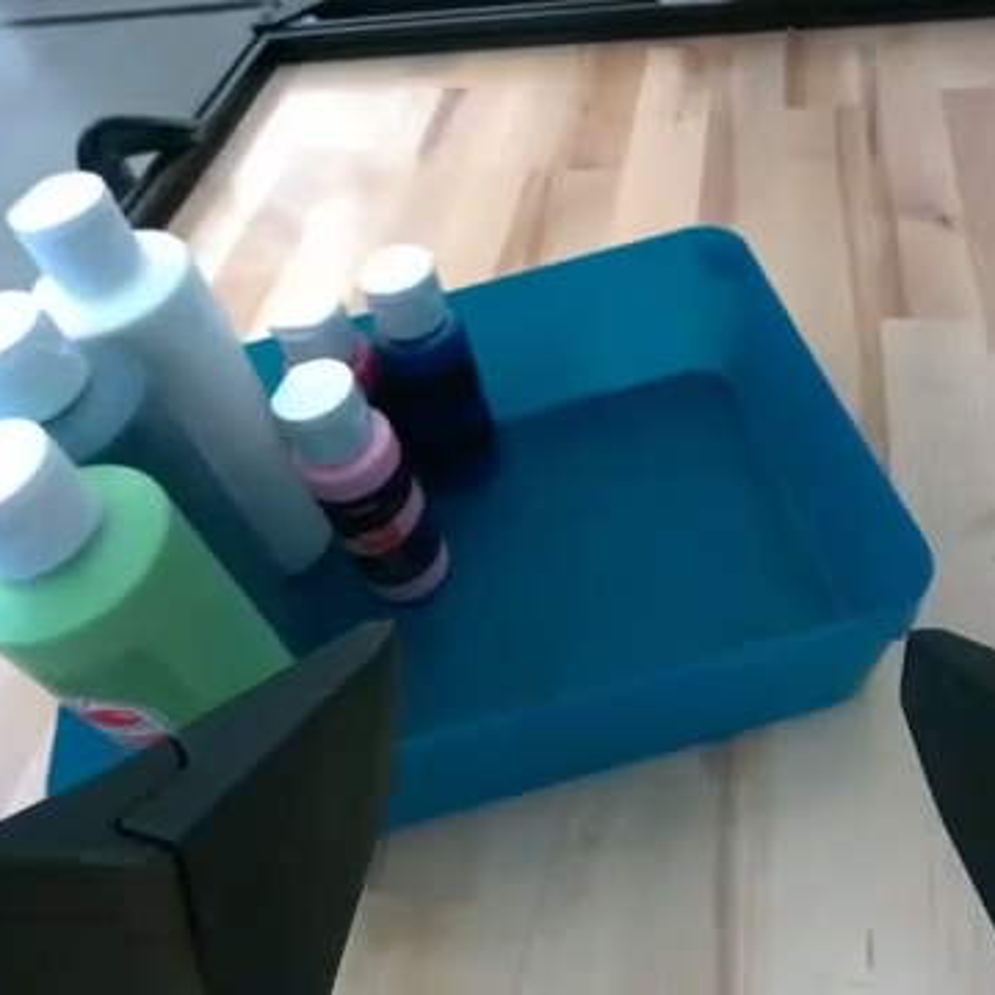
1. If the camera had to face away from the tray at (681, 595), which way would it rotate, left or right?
Left
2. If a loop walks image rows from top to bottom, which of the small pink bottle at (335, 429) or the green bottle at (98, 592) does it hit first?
The small pink bottle
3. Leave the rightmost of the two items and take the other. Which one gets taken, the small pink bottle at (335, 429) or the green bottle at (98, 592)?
The green bottle
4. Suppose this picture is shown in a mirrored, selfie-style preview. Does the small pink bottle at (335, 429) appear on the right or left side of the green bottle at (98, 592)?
Left
